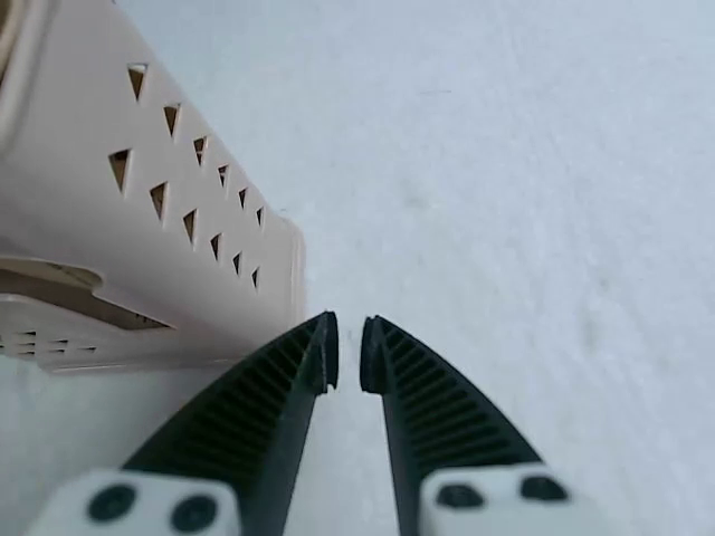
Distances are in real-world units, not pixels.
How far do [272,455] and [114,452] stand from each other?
0.190m

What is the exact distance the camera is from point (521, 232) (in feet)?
0.763

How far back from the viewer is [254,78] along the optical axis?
0.315m

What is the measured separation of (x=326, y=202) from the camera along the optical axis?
10.45 inches

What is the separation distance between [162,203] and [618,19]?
0.825 feet

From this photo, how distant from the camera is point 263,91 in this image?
1.014 ft

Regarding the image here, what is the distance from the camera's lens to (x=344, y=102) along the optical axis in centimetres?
28.9

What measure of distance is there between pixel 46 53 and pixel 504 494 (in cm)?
11.9

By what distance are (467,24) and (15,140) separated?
0.840ft

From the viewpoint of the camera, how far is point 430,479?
79 mm

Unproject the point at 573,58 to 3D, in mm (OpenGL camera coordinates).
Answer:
(106, 109, -262)

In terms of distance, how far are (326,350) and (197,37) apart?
0.295 metres

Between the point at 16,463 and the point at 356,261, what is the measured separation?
19.7cm

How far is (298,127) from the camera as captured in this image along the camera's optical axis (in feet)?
0.951

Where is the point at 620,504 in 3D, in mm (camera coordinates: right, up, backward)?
(91, -85, -183)

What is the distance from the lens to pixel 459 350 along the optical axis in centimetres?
21.8

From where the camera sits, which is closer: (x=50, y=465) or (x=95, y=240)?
(x=95, y=240)

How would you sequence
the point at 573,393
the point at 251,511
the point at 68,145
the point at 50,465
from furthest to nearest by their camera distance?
1. the point at 50,465
2. the point at 573,393
3. the point at 68,145
4. the point at 251,511

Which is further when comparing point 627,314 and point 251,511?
point 627,314

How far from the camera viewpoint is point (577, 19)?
272 mm

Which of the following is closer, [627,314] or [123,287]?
[123,287]

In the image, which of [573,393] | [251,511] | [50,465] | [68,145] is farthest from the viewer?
[50,465]

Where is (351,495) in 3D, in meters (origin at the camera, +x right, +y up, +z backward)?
(-0.007, -0.092, -0.206)
